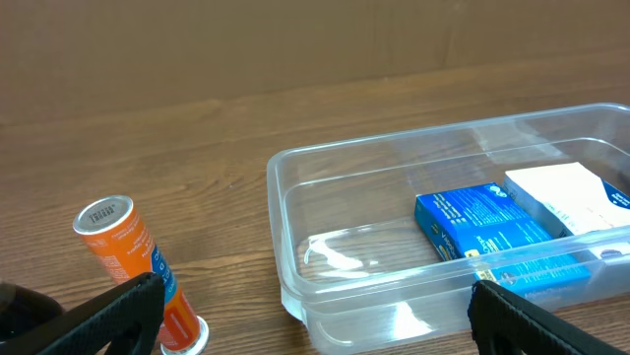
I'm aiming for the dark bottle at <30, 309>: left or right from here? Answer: Left!
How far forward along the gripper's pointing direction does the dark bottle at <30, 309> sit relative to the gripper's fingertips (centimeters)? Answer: Around 6.5 centimeters to go.
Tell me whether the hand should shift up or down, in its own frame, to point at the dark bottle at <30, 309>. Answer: It's down.
